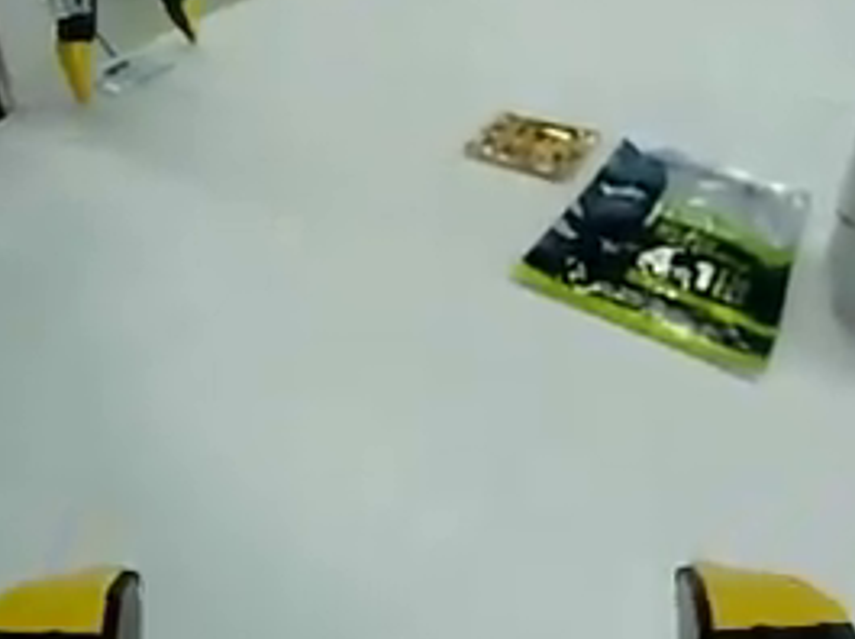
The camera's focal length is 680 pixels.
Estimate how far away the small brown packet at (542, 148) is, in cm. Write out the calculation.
Physical size ≈ 6.5 cm
Opposite edges: (479, 132), (586, 159)
Size in pixels = √((586 − 479)² + (159 − 132)²) = 110 px
Depth = focal length × physical size / size in pixels = 680 × 6.5 / 110 = 40.2 cm
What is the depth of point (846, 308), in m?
0.262
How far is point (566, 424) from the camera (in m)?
0.235
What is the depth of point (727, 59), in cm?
49.3
